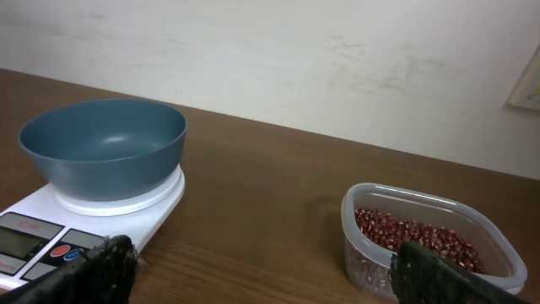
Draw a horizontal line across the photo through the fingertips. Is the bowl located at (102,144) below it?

no

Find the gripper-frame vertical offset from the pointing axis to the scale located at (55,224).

0.114 m down

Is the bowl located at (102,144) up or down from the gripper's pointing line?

down

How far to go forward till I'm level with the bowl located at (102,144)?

0.272 m

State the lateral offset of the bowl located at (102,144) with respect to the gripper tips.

0.230 m left

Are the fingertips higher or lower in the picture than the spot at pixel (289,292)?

higher

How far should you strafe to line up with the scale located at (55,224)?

0.221 m left

